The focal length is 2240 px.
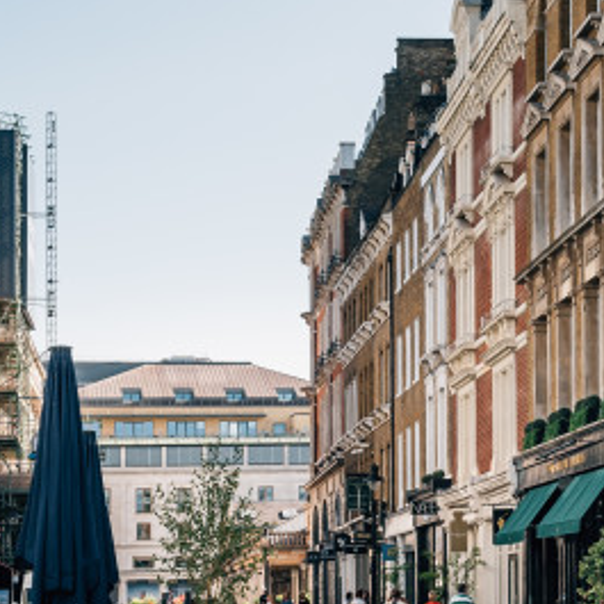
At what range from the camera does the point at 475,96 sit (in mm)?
53908

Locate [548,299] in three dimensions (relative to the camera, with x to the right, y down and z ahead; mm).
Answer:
(4922, -47, 44774)

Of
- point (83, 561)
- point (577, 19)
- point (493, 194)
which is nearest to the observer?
point (83, 561)

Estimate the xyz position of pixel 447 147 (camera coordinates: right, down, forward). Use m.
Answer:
(3.86, -4.10, 59.18)

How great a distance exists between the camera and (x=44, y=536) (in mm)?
30545

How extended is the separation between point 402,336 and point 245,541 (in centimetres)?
1770

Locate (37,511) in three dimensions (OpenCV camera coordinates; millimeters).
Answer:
(-3606, 2859, 30599)

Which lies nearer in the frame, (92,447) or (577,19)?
(92,447)

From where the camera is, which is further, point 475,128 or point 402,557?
point 402,557

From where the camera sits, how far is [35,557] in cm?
3047

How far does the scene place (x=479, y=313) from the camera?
54.2 meters

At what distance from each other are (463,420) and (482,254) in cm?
518

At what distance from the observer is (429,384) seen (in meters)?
62.7

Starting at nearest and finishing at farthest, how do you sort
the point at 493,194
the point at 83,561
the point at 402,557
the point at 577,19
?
the point at 83,561 → the point at 577,19 → the point at 493,194 → the point at 402,557

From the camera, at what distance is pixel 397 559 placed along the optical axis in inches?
2740

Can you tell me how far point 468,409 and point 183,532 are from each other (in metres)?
8.64

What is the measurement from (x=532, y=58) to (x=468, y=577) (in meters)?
13.7

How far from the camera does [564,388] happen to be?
43.5 m

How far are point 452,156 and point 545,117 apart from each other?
46.2 feet

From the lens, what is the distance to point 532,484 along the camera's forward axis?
46.0 metres

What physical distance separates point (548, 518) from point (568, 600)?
2.58 m

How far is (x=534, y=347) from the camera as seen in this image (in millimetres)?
46298
